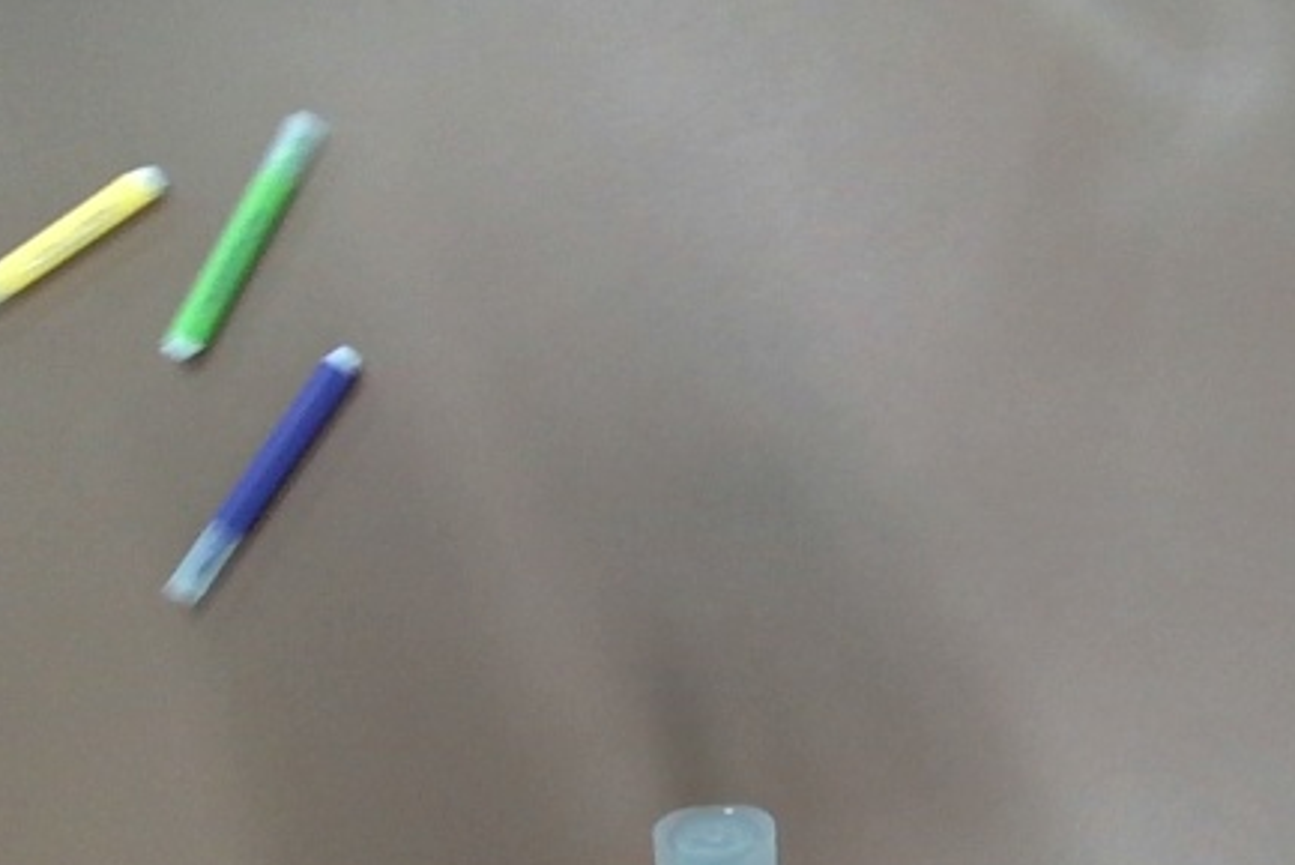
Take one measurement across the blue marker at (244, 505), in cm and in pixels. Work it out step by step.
Actual span ≈ 13.7 cm
Edge pixels: (177, 601), (352, 351)
Span in pixels = √((352 − 177)² + (601 − 351)²) = 305 px
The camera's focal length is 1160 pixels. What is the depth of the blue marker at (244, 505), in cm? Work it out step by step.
Depth = focal length × actual span / span in pixels = 1160 × 13.7 / 305 = 52.1 cm
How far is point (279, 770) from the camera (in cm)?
49.7
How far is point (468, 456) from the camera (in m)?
0.52
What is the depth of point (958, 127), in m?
0.51
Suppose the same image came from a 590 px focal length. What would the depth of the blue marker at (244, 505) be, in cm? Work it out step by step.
Depth = focal length × actual span / span in pixels = 590 × 13.7 / 305 = 26.5 cm
